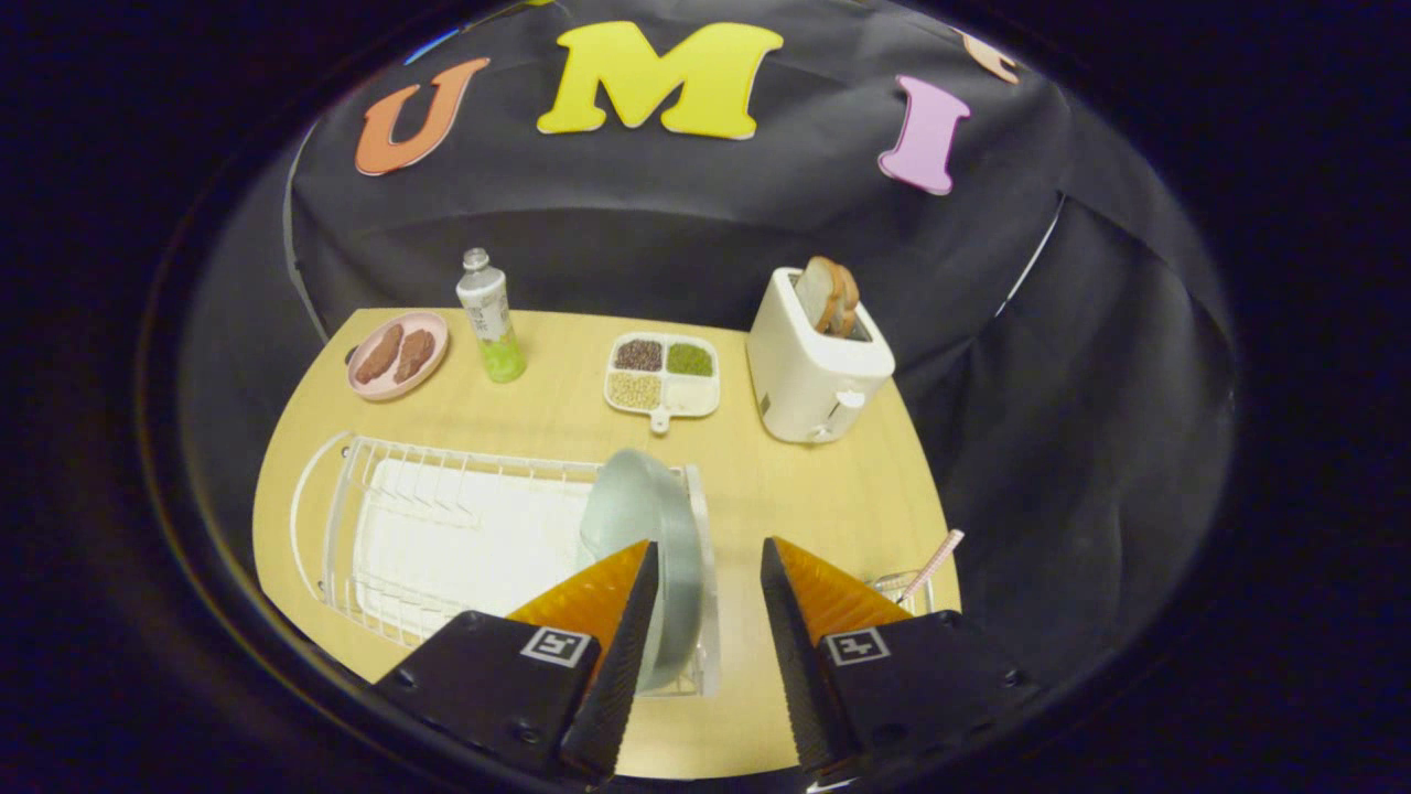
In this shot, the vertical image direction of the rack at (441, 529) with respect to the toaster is down.
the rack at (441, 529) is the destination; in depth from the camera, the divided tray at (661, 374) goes closer
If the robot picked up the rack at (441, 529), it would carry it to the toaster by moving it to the right in the frame.
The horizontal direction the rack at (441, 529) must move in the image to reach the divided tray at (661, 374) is right.
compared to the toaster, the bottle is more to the left in this shot.
